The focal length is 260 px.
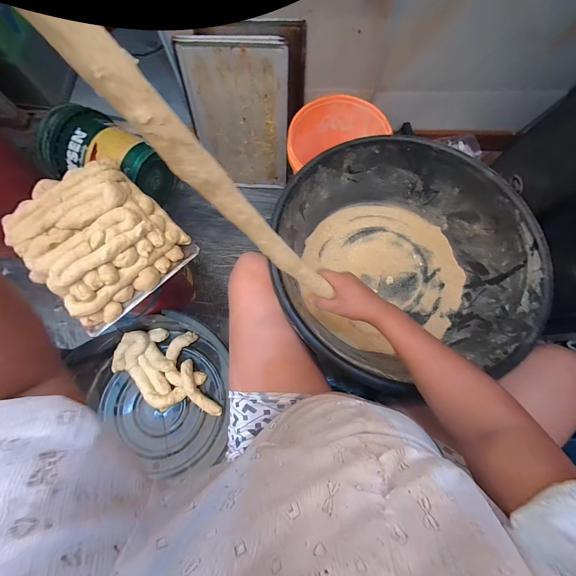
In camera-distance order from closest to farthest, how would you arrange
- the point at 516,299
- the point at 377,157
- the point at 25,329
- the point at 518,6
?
the point at 25,329, the point at 516,299, the point at 377,157, the point at 518,6

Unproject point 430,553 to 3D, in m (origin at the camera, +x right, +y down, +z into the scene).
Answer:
(0.103, 0.193, 0.187)

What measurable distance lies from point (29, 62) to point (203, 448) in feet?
5.485

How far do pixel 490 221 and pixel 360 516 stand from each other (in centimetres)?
65.9

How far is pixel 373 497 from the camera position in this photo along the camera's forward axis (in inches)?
8.90

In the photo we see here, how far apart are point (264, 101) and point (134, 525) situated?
3.427 feet

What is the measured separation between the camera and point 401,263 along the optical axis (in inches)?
25.82

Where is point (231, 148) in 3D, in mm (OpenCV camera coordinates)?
(-211, -525, 966)

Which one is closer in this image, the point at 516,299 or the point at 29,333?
the point at 29,333

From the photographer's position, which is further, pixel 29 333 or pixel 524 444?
pixel 524 444

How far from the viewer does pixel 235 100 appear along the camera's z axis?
85.5 cm

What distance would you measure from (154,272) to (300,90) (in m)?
0.756

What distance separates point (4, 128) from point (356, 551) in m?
1.660

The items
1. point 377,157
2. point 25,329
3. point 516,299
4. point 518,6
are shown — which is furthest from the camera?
point 518,6

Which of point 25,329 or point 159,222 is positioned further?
point 159,222

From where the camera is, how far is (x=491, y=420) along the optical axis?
11.93 inches

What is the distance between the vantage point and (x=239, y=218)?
9.71 inches

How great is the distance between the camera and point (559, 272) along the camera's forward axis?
0.701 meters

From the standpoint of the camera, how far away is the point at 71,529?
154mm

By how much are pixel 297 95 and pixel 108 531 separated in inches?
42.26

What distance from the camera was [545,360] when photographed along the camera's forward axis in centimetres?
43.5

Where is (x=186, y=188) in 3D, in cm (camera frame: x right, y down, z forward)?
(-40.8, -39.9, 103.0)

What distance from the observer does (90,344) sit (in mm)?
843
